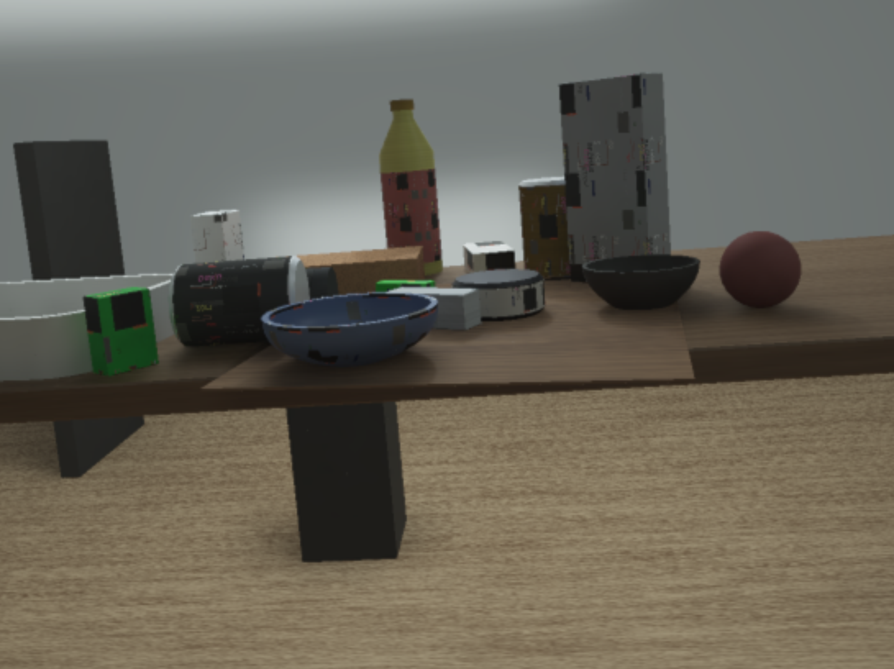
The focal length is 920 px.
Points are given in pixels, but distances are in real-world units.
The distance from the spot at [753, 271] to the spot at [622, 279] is 10.7 centimeters.
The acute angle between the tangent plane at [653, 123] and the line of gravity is 0°.
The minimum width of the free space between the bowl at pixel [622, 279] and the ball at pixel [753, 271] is 1.8 centimeters.
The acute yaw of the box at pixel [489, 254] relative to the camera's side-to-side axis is 84°.
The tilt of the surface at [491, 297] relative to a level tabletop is 89°.
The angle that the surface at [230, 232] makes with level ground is 89°.
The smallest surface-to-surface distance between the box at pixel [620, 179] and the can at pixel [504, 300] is 11.8 centimeters.
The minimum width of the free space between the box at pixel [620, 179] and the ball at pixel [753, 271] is 10.8 centimeters.
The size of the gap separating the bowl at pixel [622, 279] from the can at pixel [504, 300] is 3.6 centimeters.
